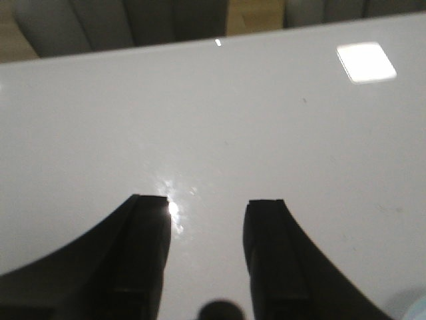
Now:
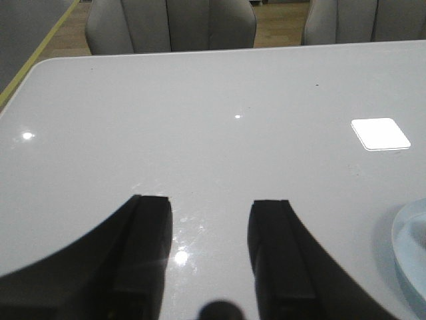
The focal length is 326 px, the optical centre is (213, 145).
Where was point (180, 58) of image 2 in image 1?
[140, 63]
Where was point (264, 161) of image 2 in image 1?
hidden
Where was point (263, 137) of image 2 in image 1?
[242, 190]
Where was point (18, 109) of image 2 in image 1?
out of view
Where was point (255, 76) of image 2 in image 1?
[232, 90]
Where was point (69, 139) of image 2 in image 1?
[11, 206]
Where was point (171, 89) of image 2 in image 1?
[132, 117]
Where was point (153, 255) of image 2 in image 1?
on the gripper
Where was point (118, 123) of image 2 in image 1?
[69, 176]
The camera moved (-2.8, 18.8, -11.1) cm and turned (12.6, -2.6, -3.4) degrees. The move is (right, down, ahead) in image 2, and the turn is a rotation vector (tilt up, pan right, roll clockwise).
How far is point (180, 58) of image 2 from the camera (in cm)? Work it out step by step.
In image 1: (140, 63)
Lens distortion: small
With the camera's turn undone = (140, 63) rotated by (-12.6, 2.6, 3.4) degrees = (160, 133)
Disparity in y = 133 − 58 = 75 px
Pixels from centre = 133 − 145 = -12 px
Depth = (focal length × move down − pixels from centre × move ahead) ÷ disparity = (326 × 18.8 − (-12) × (-11.1)) ÷ 75 = (6128.8 − 133.2) ÷ 75 = 5995.6 ÷ 75 = 79.9 cm
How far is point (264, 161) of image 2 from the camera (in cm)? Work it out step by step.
In image 1: hidden, so can't triangulate
Depth ≈ 52.0 cm
